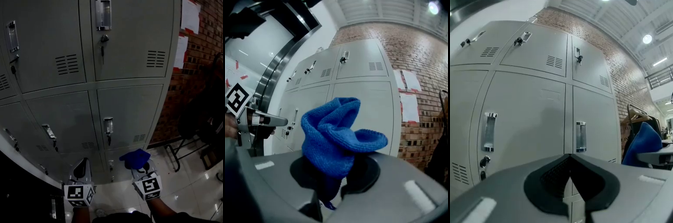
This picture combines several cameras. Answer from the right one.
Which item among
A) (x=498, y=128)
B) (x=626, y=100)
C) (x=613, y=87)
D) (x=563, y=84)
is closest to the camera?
(x=498, y=128)

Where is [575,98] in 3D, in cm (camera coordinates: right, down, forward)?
(5.3, -5.0, 30.0)

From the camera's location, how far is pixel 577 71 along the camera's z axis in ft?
1.156

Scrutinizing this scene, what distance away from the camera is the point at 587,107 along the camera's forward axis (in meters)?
0.308

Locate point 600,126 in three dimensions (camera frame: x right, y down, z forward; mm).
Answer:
(164, 62, 304)

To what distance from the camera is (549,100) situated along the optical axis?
265mm

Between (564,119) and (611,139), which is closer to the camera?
(564,119)

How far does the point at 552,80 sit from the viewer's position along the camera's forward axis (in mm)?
291

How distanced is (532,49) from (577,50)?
0.269 meters

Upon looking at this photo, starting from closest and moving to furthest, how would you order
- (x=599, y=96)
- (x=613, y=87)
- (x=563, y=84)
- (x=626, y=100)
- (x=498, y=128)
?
(x=498, y=128)
(x=563, y=84)
(x=599, y=96)
(x=613, y=87)
(x=626, y=100)

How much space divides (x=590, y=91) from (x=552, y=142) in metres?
0.268

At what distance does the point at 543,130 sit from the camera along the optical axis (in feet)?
0.754

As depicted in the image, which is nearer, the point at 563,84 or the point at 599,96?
the point at 563,84

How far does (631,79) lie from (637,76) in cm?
131.7

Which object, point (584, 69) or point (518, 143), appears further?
point (584, 69)

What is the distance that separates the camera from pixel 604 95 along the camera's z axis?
370mm

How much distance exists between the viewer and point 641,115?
2.700 feet

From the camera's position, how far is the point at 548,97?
0.266 m

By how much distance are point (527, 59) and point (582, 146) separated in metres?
0.399

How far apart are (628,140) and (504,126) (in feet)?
3.849

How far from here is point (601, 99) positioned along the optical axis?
1.159ft

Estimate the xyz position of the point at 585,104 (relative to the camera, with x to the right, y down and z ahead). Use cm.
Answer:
(9.8, -2.9, 30.9)

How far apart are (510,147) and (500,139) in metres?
0.036
